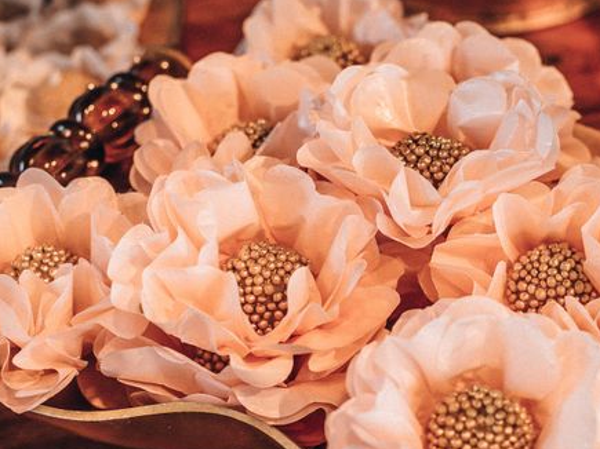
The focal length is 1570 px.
- the gold sprinkle ball at 480,441 observed depth: 16.3 in
- the surface at 544,252 observed depth: 17.9 in
- the peach fabric flower at 224,310 observed depth: 17.3 in
- the dark brown bead at 61,156 observed depth: 21.0 in
- the surface at 160,263 observed depth: 17.3 in
